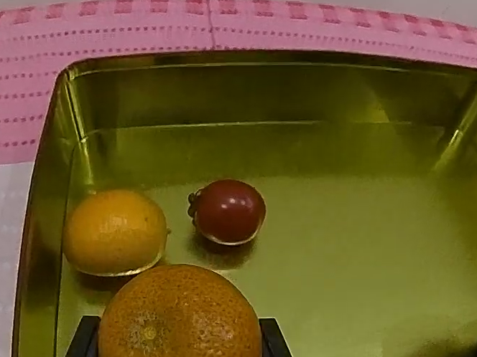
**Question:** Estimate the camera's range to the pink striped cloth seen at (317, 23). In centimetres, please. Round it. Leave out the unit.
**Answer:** 29

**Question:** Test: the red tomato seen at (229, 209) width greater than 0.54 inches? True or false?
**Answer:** True

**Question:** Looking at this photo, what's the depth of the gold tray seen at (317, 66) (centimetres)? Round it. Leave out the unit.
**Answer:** 20

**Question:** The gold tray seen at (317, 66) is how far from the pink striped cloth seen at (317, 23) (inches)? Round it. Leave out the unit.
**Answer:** 5

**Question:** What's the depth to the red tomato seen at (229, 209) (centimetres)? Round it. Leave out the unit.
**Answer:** 18

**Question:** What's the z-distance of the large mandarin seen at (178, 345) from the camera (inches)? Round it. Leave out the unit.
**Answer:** 4

